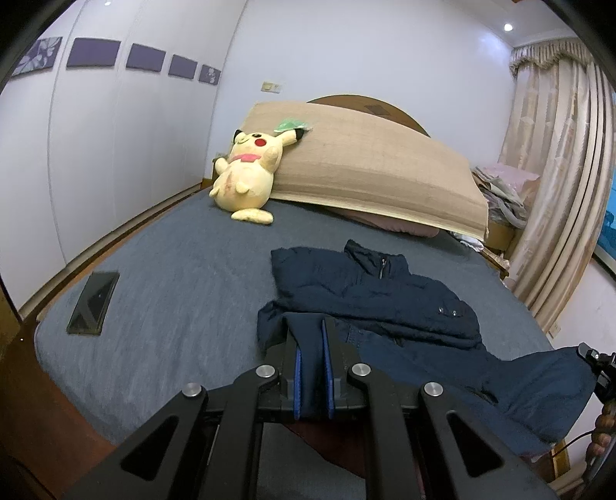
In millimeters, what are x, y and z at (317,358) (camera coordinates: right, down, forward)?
(4, 42, 100)

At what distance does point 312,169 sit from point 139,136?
1060 mm

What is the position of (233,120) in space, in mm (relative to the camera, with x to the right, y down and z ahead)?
(-626, -1221, 1651)

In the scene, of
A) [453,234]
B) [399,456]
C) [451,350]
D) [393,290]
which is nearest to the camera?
[399,456]

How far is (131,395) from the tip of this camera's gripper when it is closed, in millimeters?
254

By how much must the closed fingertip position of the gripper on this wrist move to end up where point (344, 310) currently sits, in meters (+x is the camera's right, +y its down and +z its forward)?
(0.063, 0.041, 0.259)

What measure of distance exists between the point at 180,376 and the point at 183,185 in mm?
1813

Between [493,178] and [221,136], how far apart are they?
7.354 ft

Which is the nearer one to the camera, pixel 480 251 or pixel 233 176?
pixel 233 176

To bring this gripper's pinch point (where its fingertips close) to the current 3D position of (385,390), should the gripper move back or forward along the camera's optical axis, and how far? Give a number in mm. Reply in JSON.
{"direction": "back", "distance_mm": 63}

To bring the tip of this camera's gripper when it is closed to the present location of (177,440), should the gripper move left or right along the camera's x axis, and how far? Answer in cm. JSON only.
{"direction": "left", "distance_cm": 3.6}

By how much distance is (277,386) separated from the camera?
75 millimetres

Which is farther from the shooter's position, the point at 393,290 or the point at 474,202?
the point at 474,202

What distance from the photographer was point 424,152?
837mm

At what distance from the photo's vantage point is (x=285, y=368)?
0.082m

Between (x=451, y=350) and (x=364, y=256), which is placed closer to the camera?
(x=451, y=350)

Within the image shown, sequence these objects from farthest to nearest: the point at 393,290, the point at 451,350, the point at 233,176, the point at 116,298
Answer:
the point at 233,176 → the point at 393,290 → the point at 451,350 → the point at 116,298

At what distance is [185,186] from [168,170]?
29.9 centimetres

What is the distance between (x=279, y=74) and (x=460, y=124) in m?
1.603

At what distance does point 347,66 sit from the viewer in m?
1.363

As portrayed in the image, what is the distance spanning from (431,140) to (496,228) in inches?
38.13

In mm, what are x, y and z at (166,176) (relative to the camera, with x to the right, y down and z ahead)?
(-1003, -630, 1372)

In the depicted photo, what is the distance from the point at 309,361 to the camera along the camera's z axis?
98 millimetres

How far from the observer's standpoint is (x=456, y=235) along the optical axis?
115.8cm

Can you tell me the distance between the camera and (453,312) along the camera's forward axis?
1.500ft

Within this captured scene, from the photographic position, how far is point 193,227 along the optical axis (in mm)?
554

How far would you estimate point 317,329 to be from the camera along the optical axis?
4.53 inches
